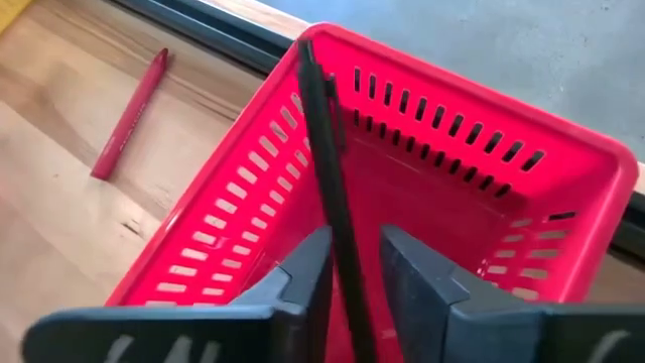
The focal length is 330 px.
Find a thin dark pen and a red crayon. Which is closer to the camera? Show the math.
Thin dark pen: pixel (323, 151), depth ≈ 10.8 cm
Red crayon: pixel (128, 114), depth ≈ 19.4 cm
Depths: 10.8 < 19.4
Closer: thin dark pen
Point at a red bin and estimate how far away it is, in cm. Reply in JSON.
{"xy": [455, 202], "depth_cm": 14.8}
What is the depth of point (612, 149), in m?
0.091
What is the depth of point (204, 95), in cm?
19.3
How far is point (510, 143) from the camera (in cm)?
11.2
